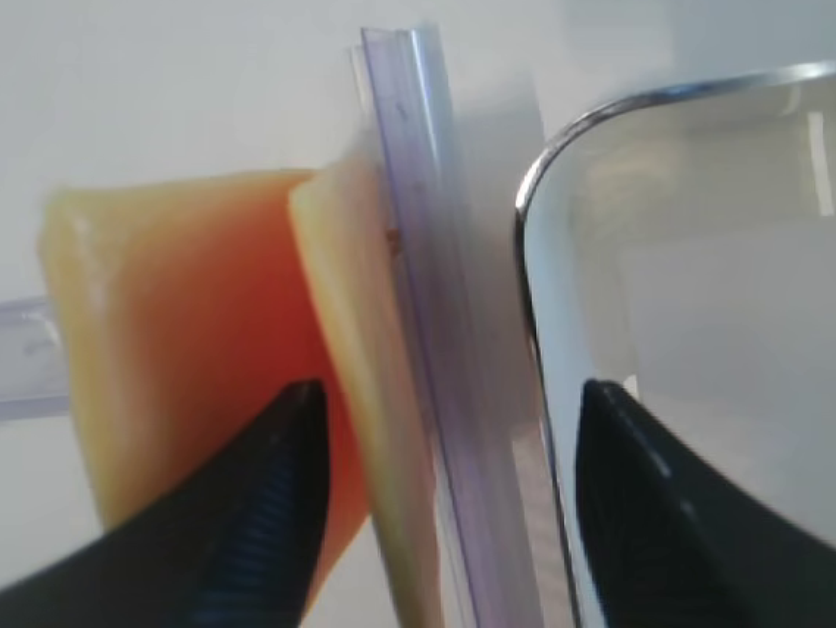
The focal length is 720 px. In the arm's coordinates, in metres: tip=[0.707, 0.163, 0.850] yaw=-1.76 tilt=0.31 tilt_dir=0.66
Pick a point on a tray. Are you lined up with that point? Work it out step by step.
Tray: pixel (542, 305)
Where the gripper would land: (452, 409)
Gap right in the picture ~ 0.010 m
Gap up in the picture ~ 0.003 m
Picture right, in the arm's axes = (cos(yaw), sin(yaw)) = (cos(-1.76), sin(-1.76)) = (-0.188, -0.982)
Picture up, in the arm's axes = (-sin(yaw), cos(yaw)) = (0.982, -0.188)
Move = gap right * picture right + gap up * picture up = 0.010 * (-0.188, -0.982) + 0.003 * (0.982, -0.188) = (0.001, -0.010) m
Target = tip + move = (0.707, 0.163) + (0.001, -0.010) = (0.708, 0.153) m
Distance to move = sqrt(0.001**2 + (-0.010)**2) = 0.010 m
Lined up (within 0.02 m)? 0.010 < 0.02, so yes
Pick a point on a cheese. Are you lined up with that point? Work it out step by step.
Cheese: pixel (197, 408)
Where the gripper would land: (452, 409)
Gap right in the picture ~ -0.035 m
Gap up in the picture ~ 0.006 m
Picture right, in the arm's axes = (cos(yaw), sin(yaw)) = (cos(-1.76), sin(-1.76)) = (-0.188, -0.982)
Picture up, in the arm's axes = (-sin(yaw), cos(yaw)) = (0.982, -0.188)
Move = gap right * picture right + gap up * picture up = -0.035 * (-0.188, -0.982) + 0.006 * (0.982, -0.188) = (0.012, 0.033) m
Target = tip + move = (0.707, 0.163) + (0.012, 0.033) = (0.719, 0.196) m
Distance to move = sqrt(0.012**2 + 0.033**2) = 0.035 m
Lined up (within 0.02 m)? 0.035 >= 0.02, so no
